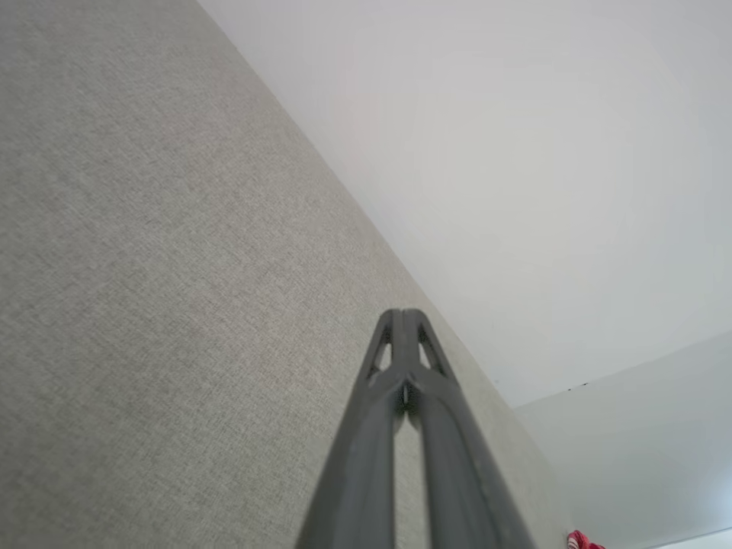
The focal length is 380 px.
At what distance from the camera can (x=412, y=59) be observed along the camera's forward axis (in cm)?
51.5

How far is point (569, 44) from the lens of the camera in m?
0.452

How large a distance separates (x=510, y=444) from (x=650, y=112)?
498 mm

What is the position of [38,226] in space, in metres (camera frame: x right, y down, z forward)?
(-0.139, -0.020, 0.167)

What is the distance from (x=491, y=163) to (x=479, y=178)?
1.14 inches

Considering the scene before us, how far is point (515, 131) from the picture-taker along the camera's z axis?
0.539 meters

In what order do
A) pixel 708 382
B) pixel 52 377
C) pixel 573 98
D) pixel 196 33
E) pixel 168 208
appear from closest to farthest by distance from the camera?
pixel 52 377 < pixel 168 208 < pixel 196 33 < pixel 573 98 < pixel 708 382

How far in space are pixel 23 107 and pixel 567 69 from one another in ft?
1.837

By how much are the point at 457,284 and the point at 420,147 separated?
0.271m

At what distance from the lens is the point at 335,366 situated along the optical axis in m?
0.269

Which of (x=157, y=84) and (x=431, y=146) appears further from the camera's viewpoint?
(x=431, y=146)

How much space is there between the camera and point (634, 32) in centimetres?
42.5

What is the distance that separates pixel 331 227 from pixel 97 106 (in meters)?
0.195

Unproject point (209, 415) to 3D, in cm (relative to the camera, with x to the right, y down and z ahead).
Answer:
(-7.5, 6.8, 18.8)

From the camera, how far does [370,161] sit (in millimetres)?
604

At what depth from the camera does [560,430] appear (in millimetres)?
887

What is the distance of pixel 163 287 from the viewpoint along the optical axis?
19.9cm

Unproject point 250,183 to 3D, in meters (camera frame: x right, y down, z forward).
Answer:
(-0.088, -0.070, 0.295)

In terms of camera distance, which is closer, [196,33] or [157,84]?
[157,84]

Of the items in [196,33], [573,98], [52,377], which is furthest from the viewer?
[573,98]

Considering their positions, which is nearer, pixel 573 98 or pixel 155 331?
pixel 155 331

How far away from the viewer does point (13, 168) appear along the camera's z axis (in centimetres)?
16.9

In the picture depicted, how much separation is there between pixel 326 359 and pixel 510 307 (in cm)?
55.3
